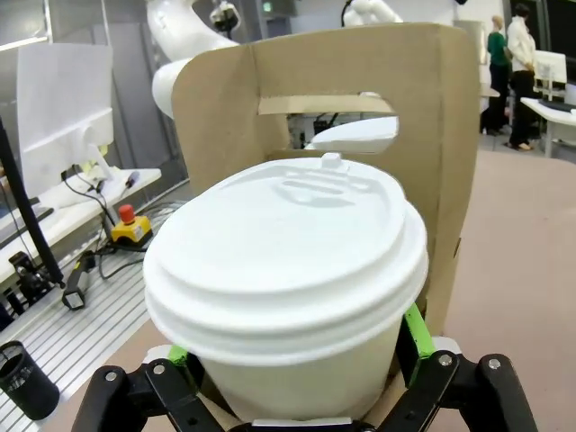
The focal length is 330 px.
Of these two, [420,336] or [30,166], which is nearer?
[420,336]

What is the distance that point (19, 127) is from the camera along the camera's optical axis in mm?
513

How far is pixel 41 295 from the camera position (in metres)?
0.620

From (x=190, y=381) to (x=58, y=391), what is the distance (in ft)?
1.572

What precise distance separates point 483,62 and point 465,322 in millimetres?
6262

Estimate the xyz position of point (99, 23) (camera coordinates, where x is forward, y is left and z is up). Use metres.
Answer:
(2.492, 1.925, 2.037)

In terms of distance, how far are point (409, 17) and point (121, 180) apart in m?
5.988

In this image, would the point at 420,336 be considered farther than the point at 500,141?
No

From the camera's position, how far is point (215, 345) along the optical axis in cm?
7.2

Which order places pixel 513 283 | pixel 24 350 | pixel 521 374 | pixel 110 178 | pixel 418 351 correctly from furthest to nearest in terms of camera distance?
pixel 110 178
pixel 24 350
pixel 513 283
pixel 521 374
pixel 418 351

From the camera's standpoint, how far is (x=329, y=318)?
0.222ft

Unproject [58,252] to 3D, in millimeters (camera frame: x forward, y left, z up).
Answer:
(701, 597, -75)

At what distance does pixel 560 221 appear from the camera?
353 millimetres

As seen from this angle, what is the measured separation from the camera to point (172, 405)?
0.079 m

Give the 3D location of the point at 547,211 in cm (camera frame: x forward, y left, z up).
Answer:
(38.1, -38.9, 1.7)

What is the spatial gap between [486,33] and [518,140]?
9.000 feet

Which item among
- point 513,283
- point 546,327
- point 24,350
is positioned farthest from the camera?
point 24,350

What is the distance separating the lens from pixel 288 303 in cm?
6.9

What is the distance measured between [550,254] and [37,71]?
3.260ft

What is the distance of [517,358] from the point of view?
0.664ft

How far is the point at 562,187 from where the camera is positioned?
43.9 centimetres

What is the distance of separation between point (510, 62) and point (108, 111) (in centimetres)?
436.9

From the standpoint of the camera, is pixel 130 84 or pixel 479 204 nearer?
pixel 479 204
